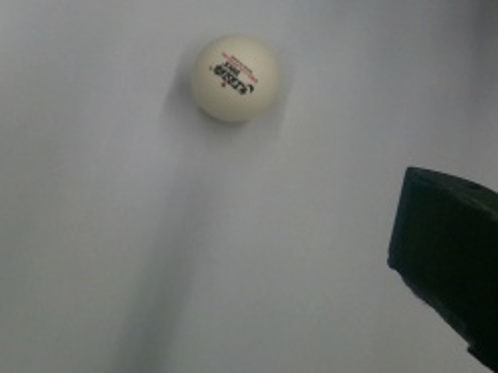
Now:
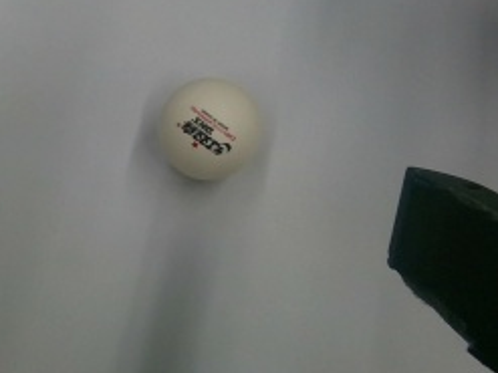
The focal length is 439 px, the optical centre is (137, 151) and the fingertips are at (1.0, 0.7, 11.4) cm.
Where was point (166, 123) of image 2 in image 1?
[200, 67]
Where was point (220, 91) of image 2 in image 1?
[246, 44]
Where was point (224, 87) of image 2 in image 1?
[250, 41]
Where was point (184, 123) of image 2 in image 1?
[215, 67]
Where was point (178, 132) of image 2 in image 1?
[210, 74]
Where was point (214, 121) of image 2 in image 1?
[241, 65]
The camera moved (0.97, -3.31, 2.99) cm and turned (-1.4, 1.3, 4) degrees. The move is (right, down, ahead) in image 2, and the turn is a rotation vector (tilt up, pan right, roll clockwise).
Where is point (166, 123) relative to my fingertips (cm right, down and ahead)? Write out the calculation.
In image 1: (200, 67)
Lens distortion: small
Without the rotation = (200, 67) rotated by (1.4, -1.3, -4) degrees = (184, 52)
Parallax in y = 52 − 123 = -71 px
Pixels from centre = 52 − 151 = -99 px
Depth = (focal length × move down − pixels from centre × move ahead) ÷ parallax = (439 × (-3.31) − (-99) × 2.99) ÷ (-71) = (-1453.09 − (-296.01)) ÷ (-71) = -1157.08 ÷ (-71) = 16.3 cm
Right of the camera = (x − centre x) × depth ÷ focal length = (166 − 137) × 16.3 ÷ 439 = 1.1 cm
Down from the camera = (y − centre y) × depth ÷ focal length = (123 − 151) × 16.3 ÷ 439 = -1.0 cm
Offset = (right, down, depth) − fingertips = (1.1, -1.0, 16.3) − (1.0, 0.7, 11.4) = (0.1, -1.7, 4.9) cm
Would closing now pinch that exact spot? no
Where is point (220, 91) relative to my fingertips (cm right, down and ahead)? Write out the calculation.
In image 1: (246, 44)
Lens distortion: small
Without the rotation = (246, 44) rotated by (1.4, -1.3, -4) degrees = (228, 26)
Parallax in y = 26 − 91 = -65 px
Pixels from centre = 26 − 151 = -125 px
Depth = (focal length × move down − pixels from centre × move ahead) ÷ parallax = (439 × (-3.31) − (-125) × 2.99) ÷ (-65) = (-1453.09 − (-373.75)) ÷ (-65) = -1079.34 ÷ (-65) = 16.6 cm
Right of the camera = (x − centre x) × depth ÷ focal length = (220 − 137) × 16.6 ÷ 439 = 3.1 cm
Down from the camera = (y − centre y) × depth ÷ focal length = (91 − 151) × 16.6 ÷ 439 = -2.3 cm
Offset = (right, down, depth) − fingertips = (3.1, -2.3, 16.6) − (1.0, 0.7, 11.4) = (2.1, -3.0, 5.2) cm
Would closing now pinch that exact spot? no
